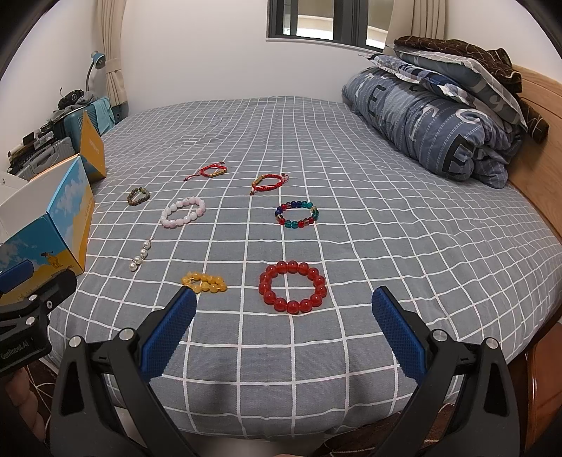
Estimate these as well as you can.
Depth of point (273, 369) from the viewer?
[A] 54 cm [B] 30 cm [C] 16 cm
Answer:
C
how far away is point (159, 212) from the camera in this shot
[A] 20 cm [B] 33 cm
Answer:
B
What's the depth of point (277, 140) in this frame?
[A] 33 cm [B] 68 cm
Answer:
B
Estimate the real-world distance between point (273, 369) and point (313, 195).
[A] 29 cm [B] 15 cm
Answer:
A
